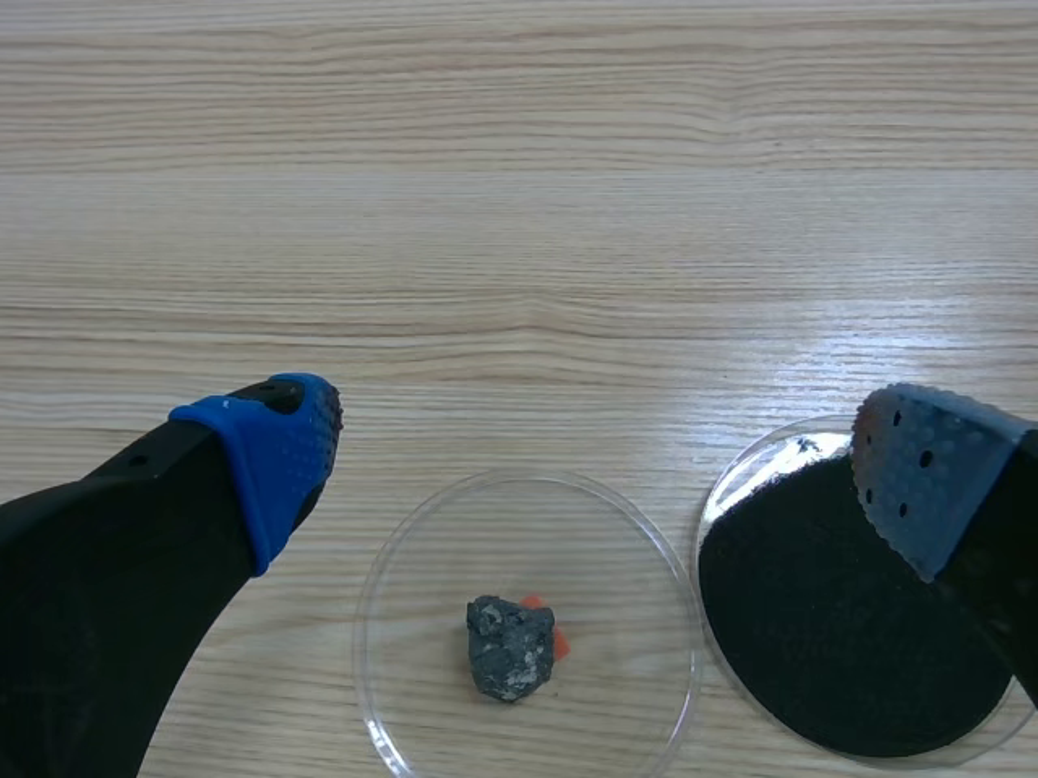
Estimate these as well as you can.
Width across the grey mineral at (511, 647), please. Roughly is fine.
Answer:
2 cm
